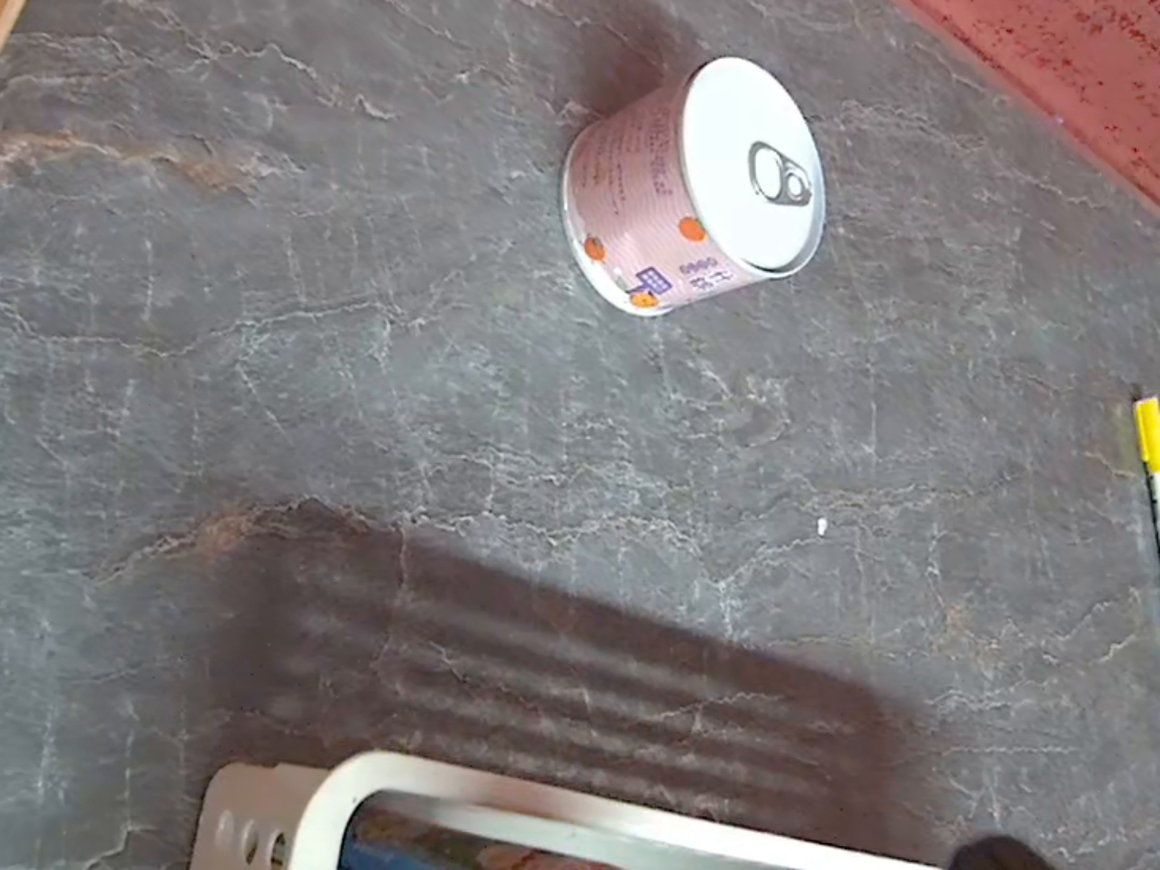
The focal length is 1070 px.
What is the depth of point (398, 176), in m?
0.363
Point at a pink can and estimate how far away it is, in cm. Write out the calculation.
Location: (688, 176)
Edge pixels: (565, 223), (814, 149)
Span in the image = √((814 − 565)² + (223 − 149)²) = 260 px
Real span ≈ 9.5 cm
Distance = focal length × real span / span in the image = 1070 × 9.5 / 260 = 39.1 cm
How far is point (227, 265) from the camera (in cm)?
31.9
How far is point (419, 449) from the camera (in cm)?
34.4
